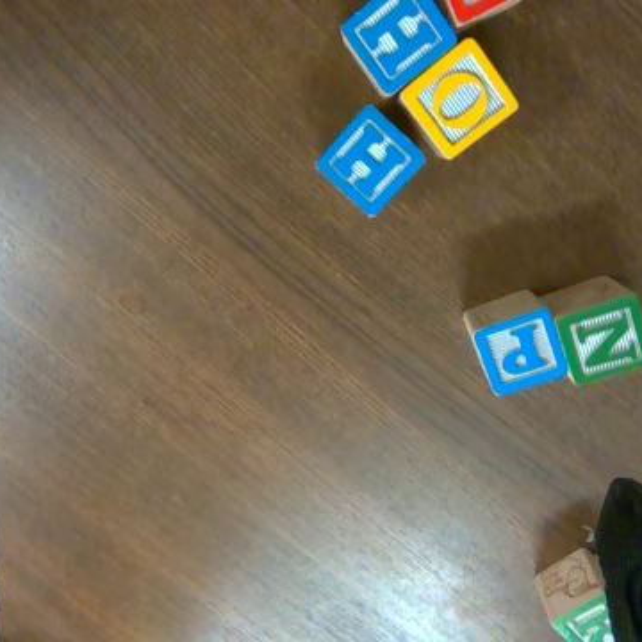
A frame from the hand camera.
(1) Which direction, right or left, in the image should the green-faced wooden cube at (594, 309) be carried to place it onto the yellow-faced cube at (457, 98)?
Solution: left
(2) Viewed from the camera, which direction does the green-faced wooden cube at (594, 309) move if it trades places with the yellow-faced cube at (457, 98): left or right?
Solution: left
(3) If you crop this photo a little at a time from the top edge, which of the blue-faced wooden letter cube at (373, 159) or the green-faced wooden cube at (594, 309) gets cut off first?
Solution: the blue-faced wooden letter cube
